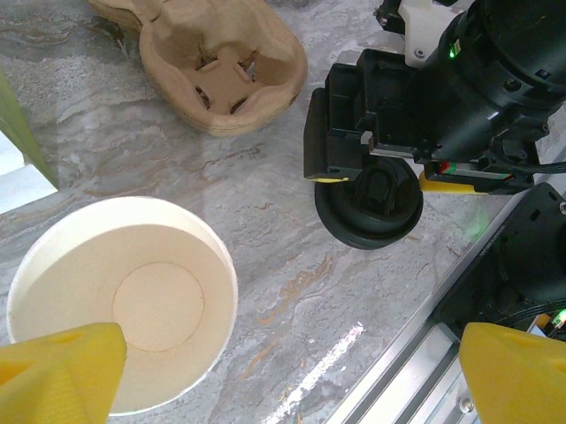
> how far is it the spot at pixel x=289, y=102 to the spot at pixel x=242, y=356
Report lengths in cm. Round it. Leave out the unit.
19
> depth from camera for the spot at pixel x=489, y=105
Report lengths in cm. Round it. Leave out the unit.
15
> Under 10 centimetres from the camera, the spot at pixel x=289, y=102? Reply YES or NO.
NO
